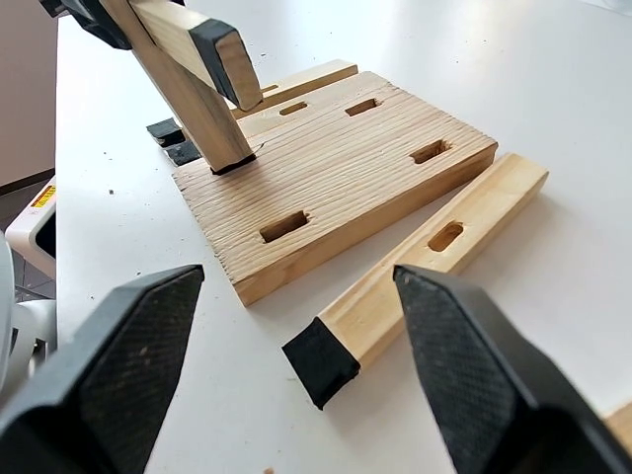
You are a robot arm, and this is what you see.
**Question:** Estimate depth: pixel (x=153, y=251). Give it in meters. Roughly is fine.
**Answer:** The depth is 0.23 meters.

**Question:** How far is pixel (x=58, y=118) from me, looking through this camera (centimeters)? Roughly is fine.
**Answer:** Pixel (x=58, y=118) sits about 37 centimeters away.

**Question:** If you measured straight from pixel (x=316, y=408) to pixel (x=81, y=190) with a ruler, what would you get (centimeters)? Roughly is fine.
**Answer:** Roughly 29 centimeters.

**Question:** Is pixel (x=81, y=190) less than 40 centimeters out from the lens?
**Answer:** yes

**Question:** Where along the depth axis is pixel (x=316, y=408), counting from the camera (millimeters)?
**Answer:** It's 152 millimeters away.

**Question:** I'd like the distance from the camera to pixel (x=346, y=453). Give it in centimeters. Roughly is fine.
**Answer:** That's 14 centimeters.

